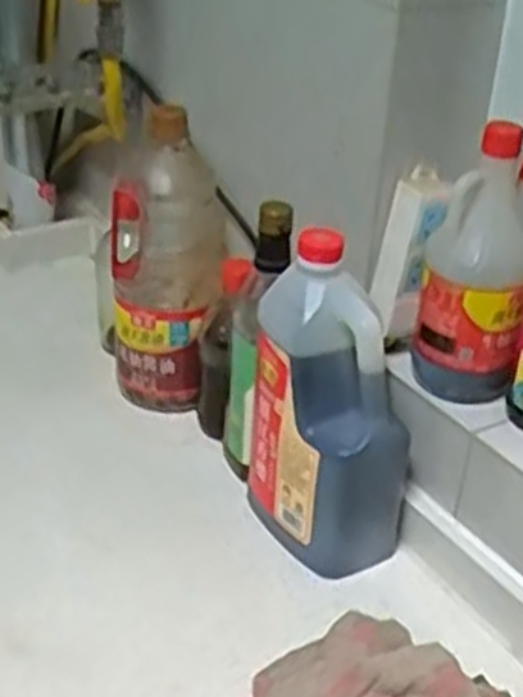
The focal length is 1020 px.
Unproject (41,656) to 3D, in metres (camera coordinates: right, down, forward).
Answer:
(-0.164, 0.229, 0.752)

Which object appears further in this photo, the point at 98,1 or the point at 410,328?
the point at 98,1

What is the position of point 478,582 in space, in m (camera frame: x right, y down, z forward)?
(0.178, 0.192, 0.824)

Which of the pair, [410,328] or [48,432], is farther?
[48,432]

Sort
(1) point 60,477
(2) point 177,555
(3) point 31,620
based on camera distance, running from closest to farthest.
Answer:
(3) point 31,620 < (2) point 177,555 < (1) point 60,477

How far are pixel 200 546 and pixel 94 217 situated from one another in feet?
2.369

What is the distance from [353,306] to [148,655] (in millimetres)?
311

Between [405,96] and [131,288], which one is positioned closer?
[405,96]

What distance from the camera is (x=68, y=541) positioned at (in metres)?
0.904

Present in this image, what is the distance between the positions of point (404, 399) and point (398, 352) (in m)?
0.063

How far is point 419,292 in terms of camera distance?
837 millimetres

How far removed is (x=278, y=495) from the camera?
2.784 ft

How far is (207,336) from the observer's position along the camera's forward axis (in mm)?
992

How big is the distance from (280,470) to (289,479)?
0.011 meters

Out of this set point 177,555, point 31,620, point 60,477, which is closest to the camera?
point 31,620

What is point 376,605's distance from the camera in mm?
820

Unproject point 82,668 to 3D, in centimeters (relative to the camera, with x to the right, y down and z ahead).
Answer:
(-13.2, 23.6, 74.5)

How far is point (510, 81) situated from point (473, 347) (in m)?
0.220

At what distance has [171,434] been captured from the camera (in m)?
1.032

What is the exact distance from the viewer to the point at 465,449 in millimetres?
824

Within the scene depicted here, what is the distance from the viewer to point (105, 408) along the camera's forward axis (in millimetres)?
1074

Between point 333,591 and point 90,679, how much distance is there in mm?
220

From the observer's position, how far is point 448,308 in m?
0.803
